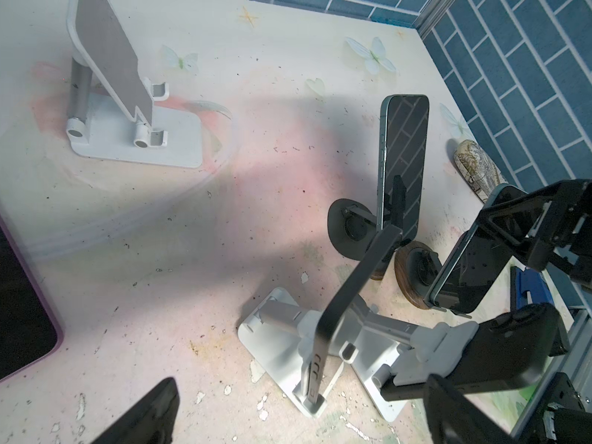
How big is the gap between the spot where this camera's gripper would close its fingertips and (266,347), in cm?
16.0

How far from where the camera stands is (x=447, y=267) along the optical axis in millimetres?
253

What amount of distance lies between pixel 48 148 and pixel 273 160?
21.5 centimetres

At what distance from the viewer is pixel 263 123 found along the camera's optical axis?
34.4 centimetres

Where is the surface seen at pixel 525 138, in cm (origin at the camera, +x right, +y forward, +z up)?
(49.6, 54.7, 16.7)

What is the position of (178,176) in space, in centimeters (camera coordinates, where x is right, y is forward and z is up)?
(-12.5, 27.0, 4.4)

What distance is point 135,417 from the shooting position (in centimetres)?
6.9

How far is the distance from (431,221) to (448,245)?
46 millimetres

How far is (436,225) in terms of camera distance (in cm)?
42.0

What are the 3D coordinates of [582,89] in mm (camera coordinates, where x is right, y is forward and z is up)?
(522, 469, 225)

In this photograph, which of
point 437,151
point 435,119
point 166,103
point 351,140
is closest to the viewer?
point 166,103

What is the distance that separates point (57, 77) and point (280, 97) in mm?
241

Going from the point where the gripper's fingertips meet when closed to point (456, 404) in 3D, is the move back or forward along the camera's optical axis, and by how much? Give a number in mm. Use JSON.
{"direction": "back", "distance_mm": 20}

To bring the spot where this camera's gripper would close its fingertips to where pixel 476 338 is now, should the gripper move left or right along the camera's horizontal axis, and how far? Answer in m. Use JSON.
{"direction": "right", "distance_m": 0.137}

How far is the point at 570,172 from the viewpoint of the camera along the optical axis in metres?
0.498

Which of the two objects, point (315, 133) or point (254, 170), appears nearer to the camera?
point (254, 170)

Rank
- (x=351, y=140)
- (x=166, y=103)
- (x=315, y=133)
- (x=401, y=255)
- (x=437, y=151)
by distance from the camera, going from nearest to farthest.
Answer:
(x=166, y=103) < (x=401, y=255) < (x=315, y=133) < (x=351, y=140) < (x=437, y=151)

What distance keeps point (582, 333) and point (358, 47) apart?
2.337 ft

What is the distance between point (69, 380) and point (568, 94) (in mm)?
819

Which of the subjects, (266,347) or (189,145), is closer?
(266,347)

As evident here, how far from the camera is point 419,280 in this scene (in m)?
0.334

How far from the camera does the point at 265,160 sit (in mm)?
324

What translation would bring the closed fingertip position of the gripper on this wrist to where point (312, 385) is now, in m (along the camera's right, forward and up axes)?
(0.010, 0.063, -0.040)

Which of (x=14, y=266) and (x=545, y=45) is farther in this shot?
(x=545, y=45)

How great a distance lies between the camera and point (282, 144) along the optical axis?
13.56 inches

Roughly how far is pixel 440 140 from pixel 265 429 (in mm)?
552

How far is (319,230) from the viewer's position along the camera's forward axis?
12.57 inches
